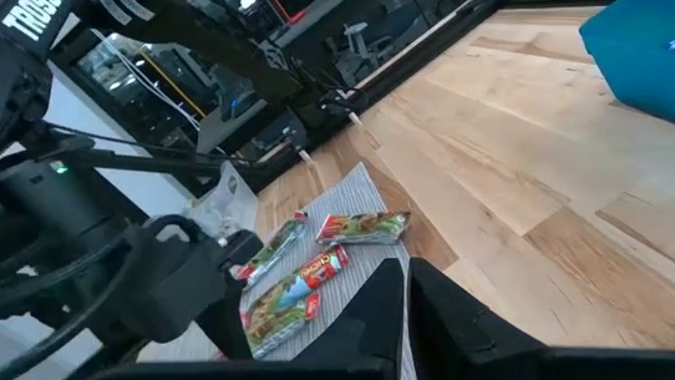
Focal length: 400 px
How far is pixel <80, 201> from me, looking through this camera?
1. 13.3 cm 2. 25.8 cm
2
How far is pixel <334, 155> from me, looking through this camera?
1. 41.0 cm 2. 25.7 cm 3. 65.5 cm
3
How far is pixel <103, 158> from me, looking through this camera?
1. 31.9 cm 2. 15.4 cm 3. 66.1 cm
3
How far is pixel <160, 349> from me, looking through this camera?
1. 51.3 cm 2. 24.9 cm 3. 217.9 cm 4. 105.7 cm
1
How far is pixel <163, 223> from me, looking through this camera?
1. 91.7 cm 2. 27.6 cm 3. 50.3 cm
2
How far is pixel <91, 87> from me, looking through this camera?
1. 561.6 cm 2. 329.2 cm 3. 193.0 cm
2
